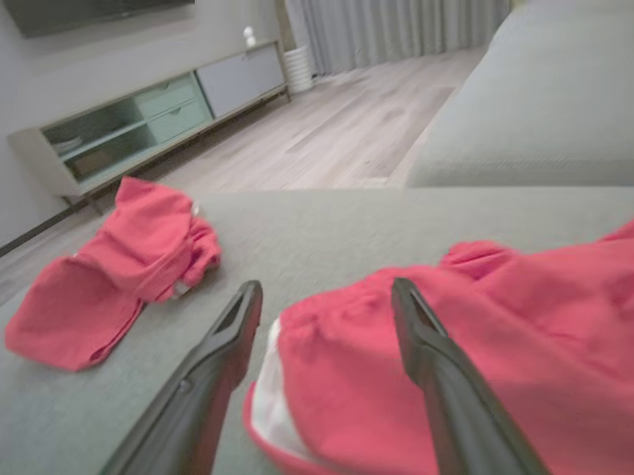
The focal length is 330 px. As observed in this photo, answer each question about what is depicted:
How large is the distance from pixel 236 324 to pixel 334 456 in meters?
0.071

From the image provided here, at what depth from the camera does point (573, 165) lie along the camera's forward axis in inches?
15.73

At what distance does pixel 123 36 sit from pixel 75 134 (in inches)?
29.94

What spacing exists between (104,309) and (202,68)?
2290mm

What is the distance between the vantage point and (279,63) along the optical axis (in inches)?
110.52

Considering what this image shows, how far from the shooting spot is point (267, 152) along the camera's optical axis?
75.58 inches

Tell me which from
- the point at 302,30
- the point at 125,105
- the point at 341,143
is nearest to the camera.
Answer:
the point at 341,143

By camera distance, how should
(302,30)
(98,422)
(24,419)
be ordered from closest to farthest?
1. (98,422)
2. (24,419)
3. (302,30)

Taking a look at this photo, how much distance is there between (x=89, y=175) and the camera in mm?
1855

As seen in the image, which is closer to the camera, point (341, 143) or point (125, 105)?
point (341, 143)

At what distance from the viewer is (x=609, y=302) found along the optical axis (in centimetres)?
13.2

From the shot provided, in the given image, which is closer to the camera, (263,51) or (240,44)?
(263,51)

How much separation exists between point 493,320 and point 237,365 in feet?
0.291

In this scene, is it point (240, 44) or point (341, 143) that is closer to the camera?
point (341, 143)

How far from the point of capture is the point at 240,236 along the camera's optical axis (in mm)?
353

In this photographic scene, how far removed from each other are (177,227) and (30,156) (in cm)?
195.4

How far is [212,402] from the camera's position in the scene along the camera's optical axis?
6.8 cm

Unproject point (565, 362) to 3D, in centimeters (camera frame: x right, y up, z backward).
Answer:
(7.8, -3.9, -9.6)

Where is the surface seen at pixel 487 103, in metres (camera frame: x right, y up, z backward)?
(0.292, 0.229, -0.568)

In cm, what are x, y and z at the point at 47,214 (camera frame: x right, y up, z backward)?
(-153.0, 13.3, -184.5)

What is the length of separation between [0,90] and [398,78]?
2487 millimetres

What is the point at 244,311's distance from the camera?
0.302ft

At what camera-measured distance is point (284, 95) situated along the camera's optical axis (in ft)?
10.565
